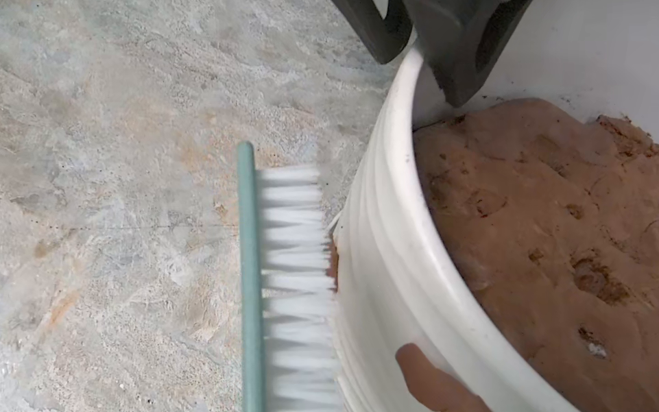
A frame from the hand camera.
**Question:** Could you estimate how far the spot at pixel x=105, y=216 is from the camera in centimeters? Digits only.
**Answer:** 27.5

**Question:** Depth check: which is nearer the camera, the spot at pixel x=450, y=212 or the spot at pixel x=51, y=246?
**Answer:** spot at pixel x=450, y=212

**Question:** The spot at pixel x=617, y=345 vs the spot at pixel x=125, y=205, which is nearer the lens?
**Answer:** spot at pixel x=617, y=345

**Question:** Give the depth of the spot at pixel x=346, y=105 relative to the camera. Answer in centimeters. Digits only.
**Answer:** 34.9

